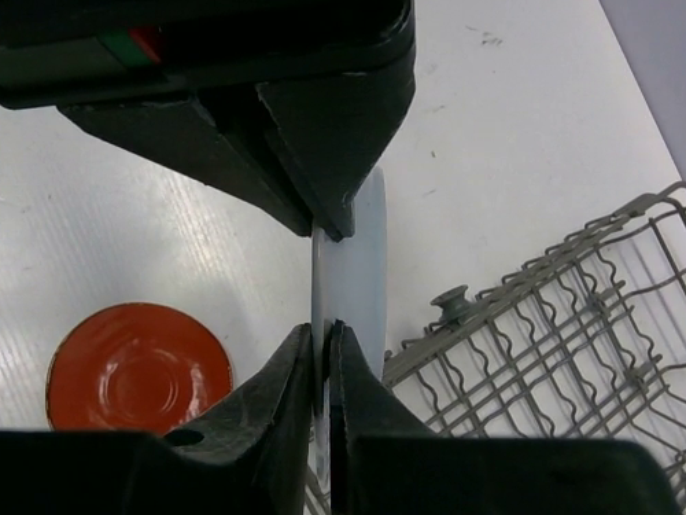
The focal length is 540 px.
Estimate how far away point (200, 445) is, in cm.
7.0
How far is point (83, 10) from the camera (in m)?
0.060
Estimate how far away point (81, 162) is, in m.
0.396
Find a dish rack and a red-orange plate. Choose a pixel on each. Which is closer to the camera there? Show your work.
Dish rack: pixel (619, 335), depth ≈ 52.5 cm
Red-orange plate: pixel (140, 365), depth ≈ 37.5 cm
Compare the depths: 37.5 < 52.5
Closer to the camera: red-orange plate
